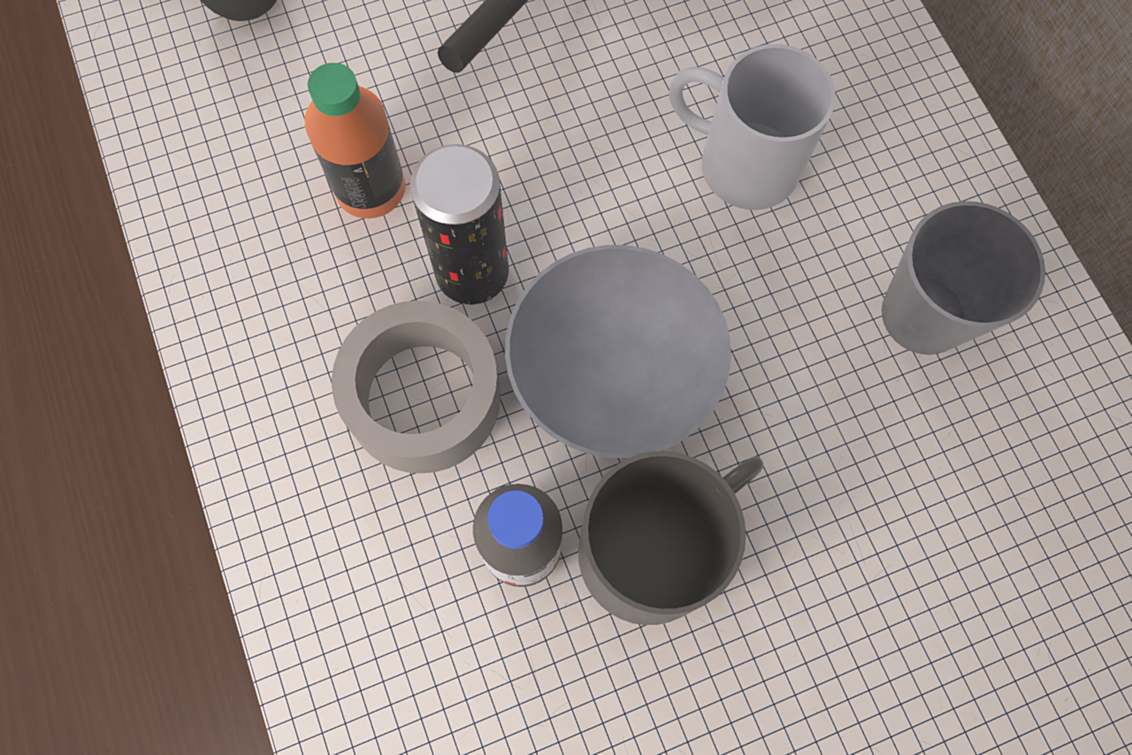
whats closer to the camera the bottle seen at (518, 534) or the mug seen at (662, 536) the bottle
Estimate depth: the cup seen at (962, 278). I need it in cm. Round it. 67 cm
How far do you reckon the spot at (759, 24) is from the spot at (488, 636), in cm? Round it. 51 cm
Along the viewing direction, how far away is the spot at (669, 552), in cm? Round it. 63 cm
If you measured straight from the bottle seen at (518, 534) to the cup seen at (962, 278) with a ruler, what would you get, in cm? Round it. 37 cm
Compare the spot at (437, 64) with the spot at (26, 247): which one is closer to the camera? the spot at (437, 64)
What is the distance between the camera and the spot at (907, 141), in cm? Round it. 73 cm
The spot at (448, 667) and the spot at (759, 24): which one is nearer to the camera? the spot at (448, 667)
